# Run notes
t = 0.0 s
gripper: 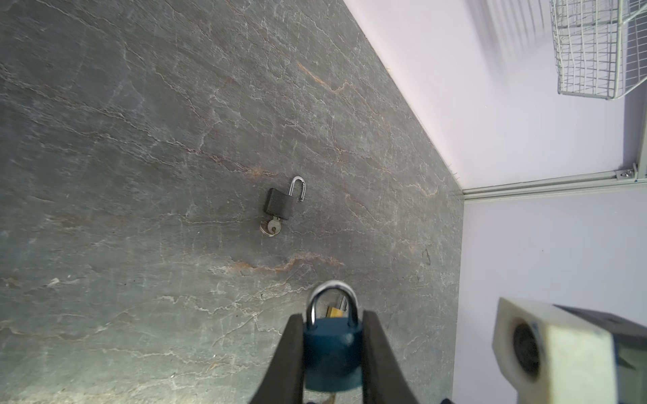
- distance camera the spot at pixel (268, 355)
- 25.6 cm
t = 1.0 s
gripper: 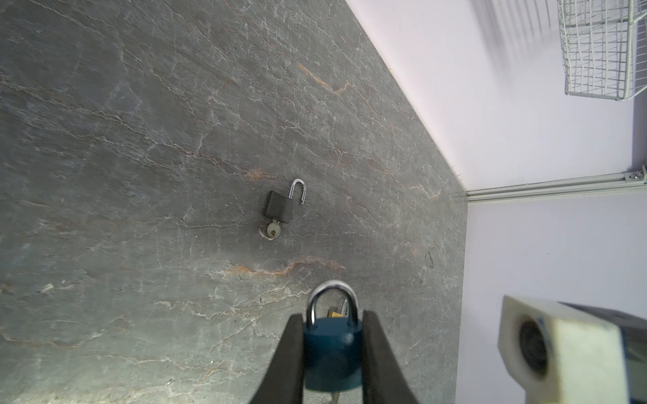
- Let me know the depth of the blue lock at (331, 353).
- 7.2 cm
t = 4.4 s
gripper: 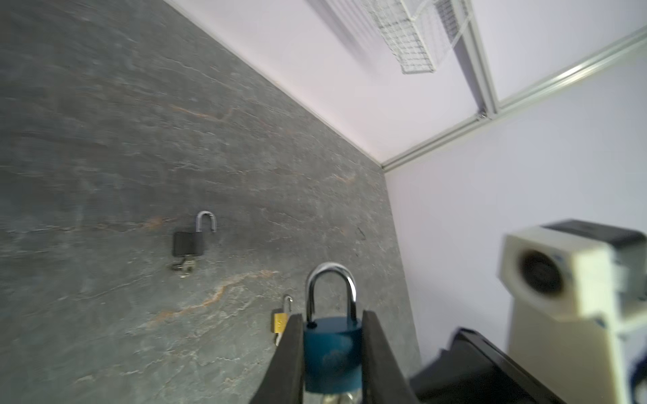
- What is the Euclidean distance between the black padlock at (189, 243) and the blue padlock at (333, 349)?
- 27.4 cm
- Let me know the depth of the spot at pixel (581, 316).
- 9.5 cm
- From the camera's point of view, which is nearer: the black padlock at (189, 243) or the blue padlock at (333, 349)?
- the blue padlock
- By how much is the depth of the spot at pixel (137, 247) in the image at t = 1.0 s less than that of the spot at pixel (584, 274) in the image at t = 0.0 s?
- 37.1 cm
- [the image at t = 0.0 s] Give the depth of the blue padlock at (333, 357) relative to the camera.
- 7.0 cm
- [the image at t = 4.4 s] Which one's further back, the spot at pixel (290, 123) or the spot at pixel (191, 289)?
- the spot at pixel (290, 123)
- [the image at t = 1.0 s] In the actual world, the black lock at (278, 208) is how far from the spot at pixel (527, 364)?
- 22.9 cm
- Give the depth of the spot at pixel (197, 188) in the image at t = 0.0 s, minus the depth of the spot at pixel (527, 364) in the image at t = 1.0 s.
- 13.2 cm
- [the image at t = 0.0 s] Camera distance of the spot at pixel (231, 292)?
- 23.5 cm
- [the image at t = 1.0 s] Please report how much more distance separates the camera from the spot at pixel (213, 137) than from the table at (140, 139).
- 4.0 cm
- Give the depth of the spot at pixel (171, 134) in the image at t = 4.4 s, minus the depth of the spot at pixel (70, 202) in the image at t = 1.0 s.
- 15.7 cm
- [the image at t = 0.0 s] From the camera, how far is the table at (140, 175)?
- 19.4 cm
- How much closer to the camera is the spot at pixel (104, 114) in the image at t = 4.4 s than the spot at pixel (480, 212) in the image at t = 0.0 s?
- 49.8 cm
